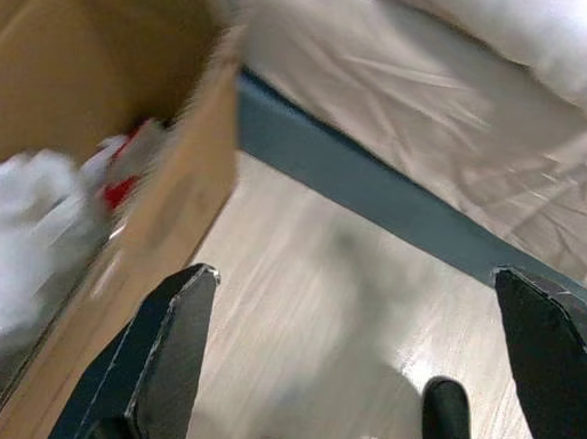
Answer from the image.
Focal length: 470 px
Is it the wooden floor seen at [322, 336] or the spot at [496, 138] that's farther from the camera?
wooden floor seen at [322, 336]

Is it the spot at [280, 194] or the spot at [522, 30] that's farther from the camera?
spot at [280, 194]

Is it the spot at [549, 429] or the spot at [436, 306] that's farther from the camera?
spot at [436, 306]

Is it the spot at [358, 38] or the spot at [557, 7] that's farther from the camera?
spot at [358, 38]

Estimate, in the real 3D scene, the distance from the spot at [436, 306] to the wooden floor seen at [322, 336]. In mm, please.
195

